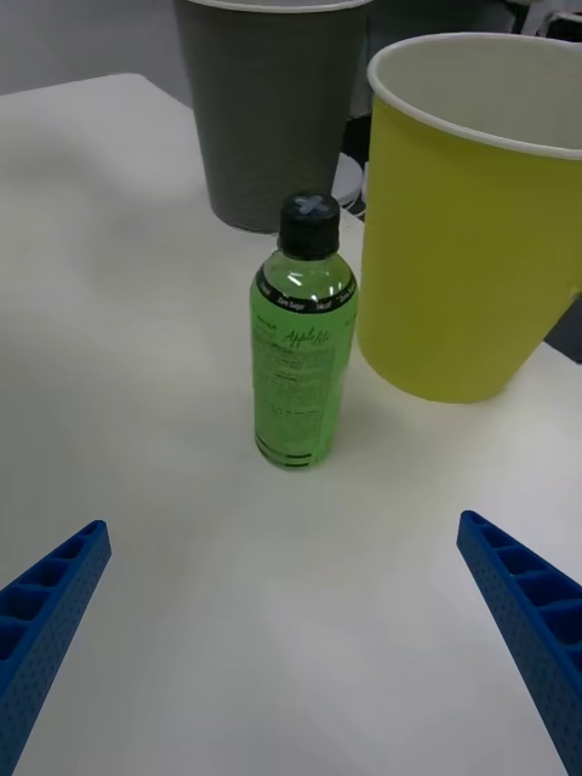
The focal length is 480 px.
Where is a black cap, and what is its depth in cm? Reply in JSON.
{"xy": [306, 224], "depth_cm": 22.8}
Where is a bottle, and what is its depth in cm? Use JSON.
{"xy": [303, 308], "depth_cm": 25.1}
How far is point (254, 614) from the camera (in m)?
0.302
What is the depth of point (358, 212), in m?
2.010
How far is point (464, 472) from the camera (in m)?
0.376
